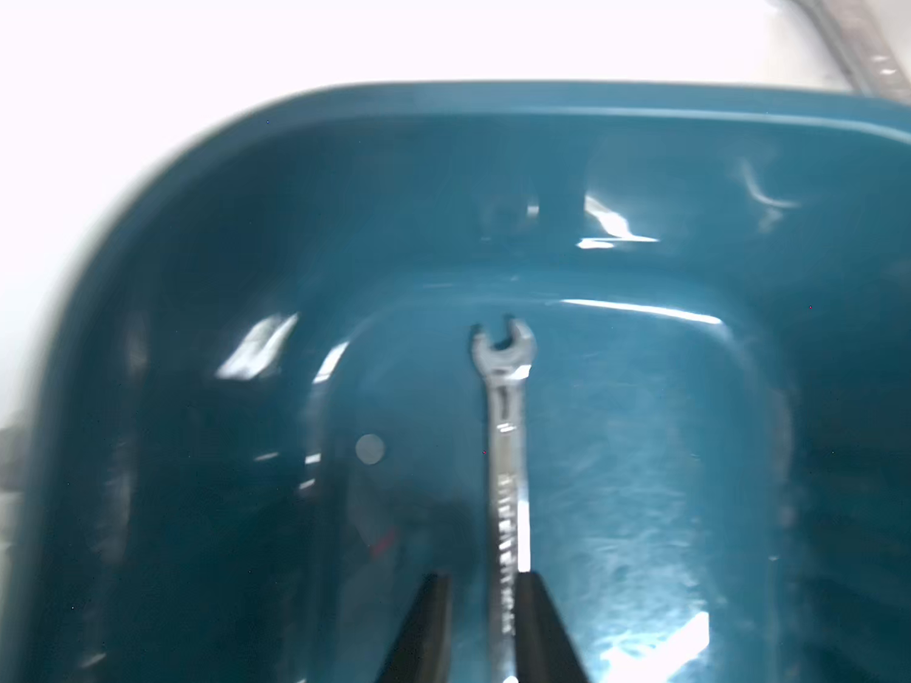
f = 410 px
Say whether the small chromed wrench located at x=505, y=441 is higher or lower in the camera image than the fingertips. Higher
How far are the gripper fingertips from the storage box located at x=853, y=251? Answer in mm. Roughly 102 mm
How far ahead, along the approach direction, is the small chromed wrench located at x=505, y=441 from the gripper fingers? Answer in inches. Roughly 1.2 in
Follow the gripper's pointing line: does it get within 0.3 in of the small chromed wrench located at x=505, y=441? No
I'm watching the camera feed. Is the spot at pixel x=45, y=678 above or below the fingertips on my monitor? Below
